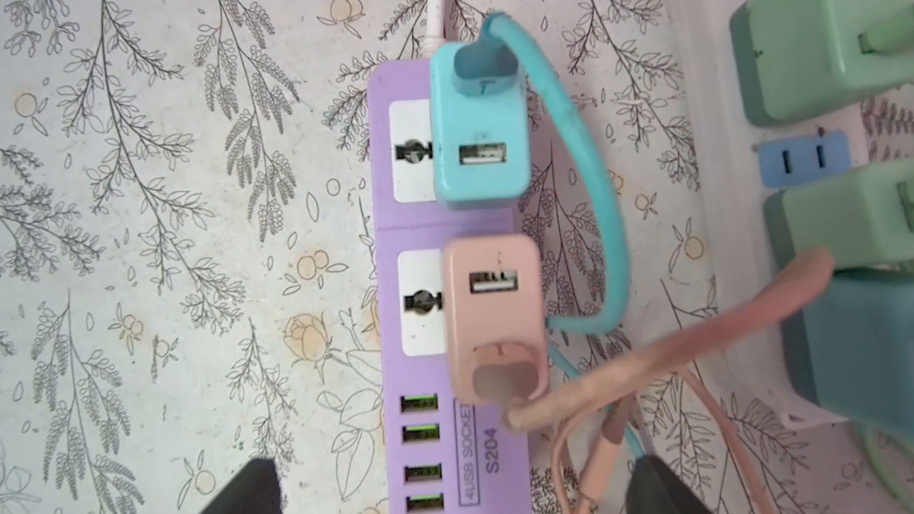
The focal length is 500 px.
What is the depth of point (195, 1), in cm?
20.9
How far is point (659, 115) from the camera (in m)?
0.21
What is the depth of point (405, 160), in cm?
17.6
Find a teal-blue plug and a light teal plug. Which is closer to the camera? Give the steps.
Teal-blue plug: pixel (479, 83), depth ≈ 12.7 cm
Light teal plug: pixel (807, 71), depth ≈ 14.8 cm
Compare the depths: 12.7 < 14.8
Closer to the camera: teal-blue plug
